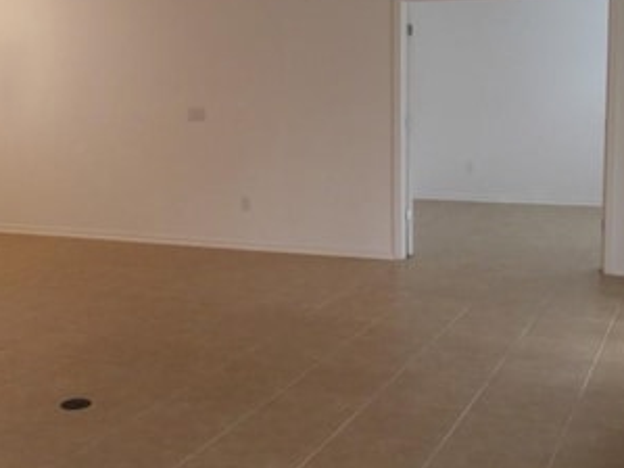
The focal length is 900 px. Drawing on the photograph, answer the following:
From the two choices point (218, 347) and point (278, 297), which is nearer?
point (218, 347)

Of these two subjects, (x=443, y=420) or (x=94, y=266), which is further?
(x=94, y=266)

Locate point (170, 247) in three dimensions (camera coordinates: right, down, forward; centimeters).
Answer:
(-122, 11, 771)

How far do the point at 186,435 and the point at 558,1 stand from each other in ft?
23.7

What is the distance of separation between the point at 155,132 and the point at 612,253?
388 cm

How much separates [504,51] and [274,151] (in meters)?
3.56

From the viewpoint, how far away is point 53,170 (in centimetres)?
827

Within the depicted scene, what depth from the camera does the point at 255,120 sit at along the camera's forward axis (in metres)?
7.34

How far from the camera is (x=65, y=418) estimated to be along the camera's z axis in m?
3.88

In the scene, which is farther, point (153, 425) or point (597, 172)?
point (597, 172)

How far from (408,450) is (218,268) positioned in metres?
3.52

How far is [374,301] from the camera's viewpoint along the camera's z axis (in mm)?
5743

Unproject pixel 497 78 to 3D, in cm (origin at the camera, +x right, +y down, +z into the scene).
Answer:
(201, -169, 969)

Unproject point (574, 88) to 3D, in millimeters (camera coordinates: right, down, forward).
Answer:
(2764, -1530, 9422)

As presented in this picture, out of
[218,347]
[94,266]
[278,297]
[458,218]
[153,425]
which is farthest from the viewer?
[458,218]

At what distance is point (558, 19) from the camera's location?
368 inches

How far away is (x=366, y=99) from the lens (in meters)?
6.92

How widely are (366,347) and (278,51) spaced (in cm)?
316

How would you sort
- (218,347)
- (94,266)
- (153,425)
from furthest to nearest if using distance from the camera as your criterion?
(94,266)
(218,347)
(153,425)

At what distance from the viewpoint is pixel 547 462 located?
3.41 metres

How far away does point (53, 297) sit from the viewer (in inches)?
236

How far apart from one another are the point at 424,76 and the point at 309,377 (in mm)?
6313

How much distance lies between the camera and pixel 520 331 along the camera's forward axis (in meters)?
5.08
